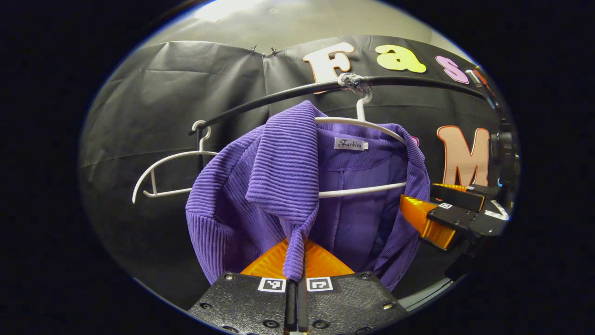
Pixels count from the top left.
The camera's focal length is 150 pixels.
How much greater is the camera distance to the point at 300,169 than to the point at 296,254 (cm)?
approx. 2.3 centimetres
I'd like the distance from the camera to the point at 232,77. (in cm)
approx. 50.5 centimetres
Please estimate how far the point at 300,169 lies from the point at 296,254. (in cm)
approx. 7.2 centimetres
